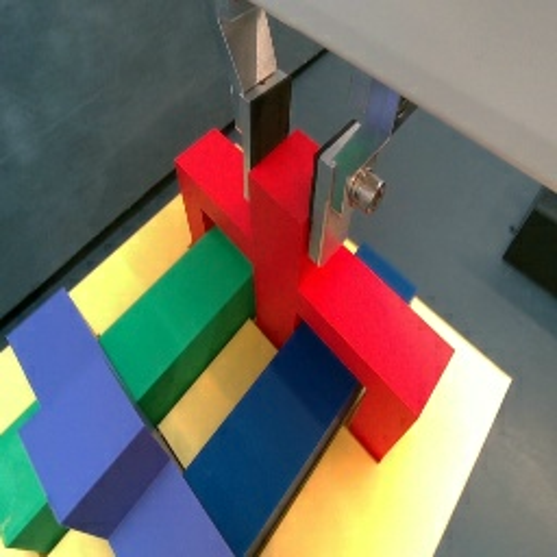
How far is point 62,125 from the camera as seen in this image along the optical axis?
0.290 meters

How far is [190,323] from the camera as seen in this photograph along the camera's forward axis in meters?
0.181

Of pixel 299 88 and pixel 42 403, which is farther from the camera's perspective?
pixel 299 88

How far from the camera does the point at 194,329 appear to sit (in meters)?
0.180

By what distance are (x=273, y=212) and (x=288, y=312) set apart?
0.048 meters

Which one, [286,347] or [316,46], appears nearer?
[286,347]

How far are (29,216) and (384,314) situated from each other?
28.9 cm

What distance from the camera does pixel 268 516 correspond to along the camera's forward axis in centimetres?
14.1

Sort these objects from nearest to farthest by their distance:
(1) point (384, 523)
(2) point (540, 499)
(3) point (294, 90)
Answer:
(1) point (384, 523) → (2) point (540, 499) → (3) point (294, 90)

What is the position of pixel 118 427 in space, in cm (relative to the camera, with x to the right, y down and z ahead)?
(-5.0, 3.6, 11.1)

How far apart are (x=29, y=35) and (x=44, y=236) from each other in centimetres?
12.2

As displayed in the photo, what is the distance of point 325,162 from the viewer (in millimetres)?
106

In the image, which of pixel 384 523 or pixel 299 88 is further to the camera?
pixel 299 88

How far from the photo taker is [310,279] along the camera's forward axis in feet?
0.498

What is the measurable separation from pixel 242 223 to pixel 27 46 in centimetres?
24.6

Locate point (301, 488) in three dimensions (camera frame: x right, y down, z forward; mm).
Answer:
(15, 77, 168)

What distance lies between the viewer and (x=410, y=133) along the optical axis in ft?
1.212

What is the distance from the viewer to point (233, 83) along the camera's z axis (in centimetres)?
12.2

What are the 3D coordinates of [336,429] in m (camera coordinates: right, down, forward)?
(0.033, 0.057, 0.174)

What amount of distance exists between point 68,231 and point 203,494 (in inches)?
9.25

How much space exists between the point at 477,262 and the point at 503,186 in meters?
0.086

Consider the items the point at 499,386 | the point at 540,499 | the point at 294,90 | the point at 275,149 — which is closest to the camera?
the point at 275,149

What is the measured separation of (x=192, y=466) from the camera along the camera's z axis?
0.149 metres
